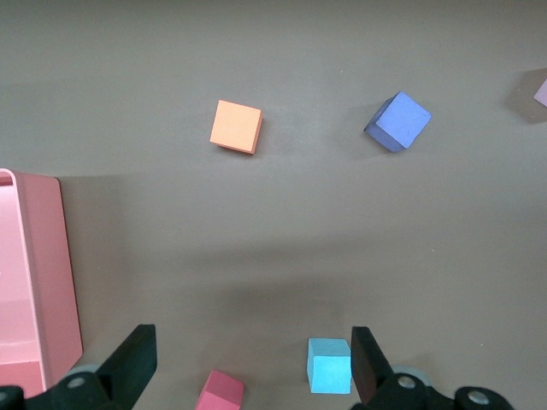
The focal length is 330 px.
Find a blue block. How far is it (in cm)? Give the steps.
Position in the image: (402, 119)
Opposite edges: (381, 144), (414, 102)
Span in pixels = √((414 − 381)² + (144 − 102)²) = 53 px
Real span ≈ 7.3 cm
Depth = focal length × real span ÷ span in pixels = 330 × 7.3 ÷ 53 = 45.5 cm
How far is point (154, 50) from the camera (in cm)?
50.2
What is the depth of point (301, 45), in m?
0.505
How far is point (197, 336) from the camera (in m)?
0.546
